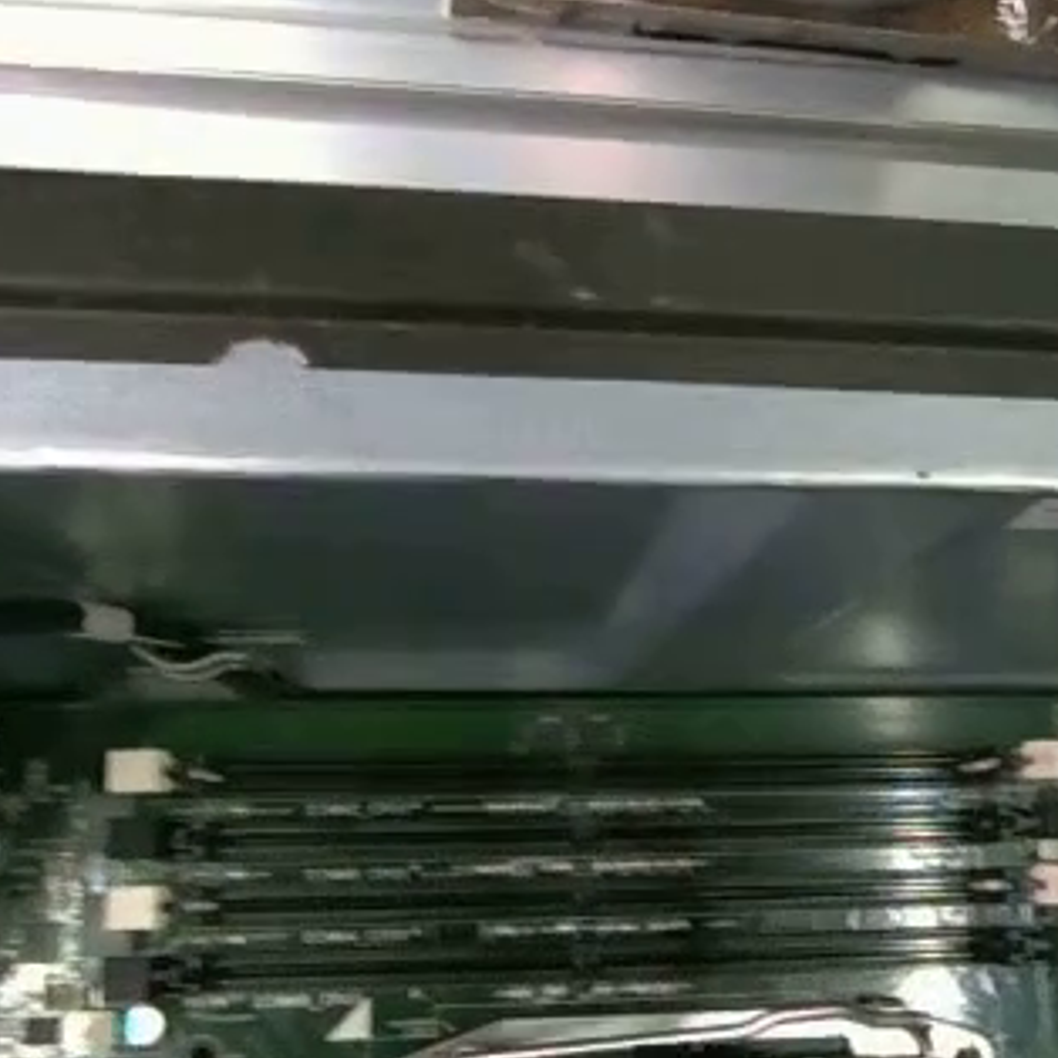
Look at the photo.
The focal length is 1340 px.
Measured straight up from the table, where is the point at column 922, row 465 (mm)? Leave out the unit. 168
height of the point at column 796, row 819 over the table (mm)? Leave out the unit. 20
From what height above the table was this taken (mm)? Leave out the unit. 245
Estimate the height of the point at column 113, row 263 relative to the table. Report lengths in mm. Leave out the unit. 170
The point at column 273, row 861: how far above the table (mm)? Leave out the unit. 21
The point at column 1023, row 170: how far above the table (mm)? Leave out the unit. 0
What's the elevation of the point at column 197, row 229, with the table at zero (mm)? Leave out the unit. 170
